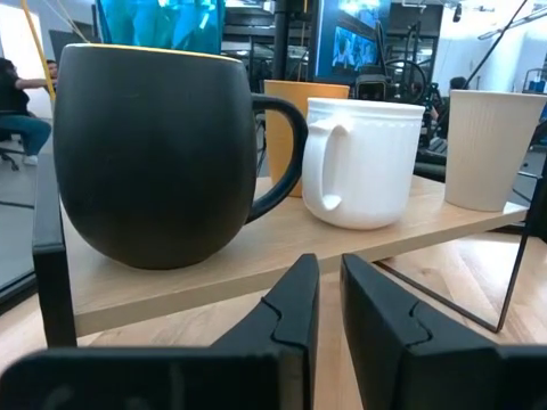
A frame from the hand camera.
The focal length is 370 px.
how far away is the spot at column 96, row 280 from the camera in this shot 18.4cm or so.
From the camera, how far is the spot at column 250, row 269? It's roughly 20.1cm from the lens.
Distance of the spot at column 153, row 185 relative to the spot at column 14, row 306? Close to 35.7cm.
Using depth, how far is the spot at column 250, row 269 from the spot at column 421, row 55? Around 502.0cm, point to point.
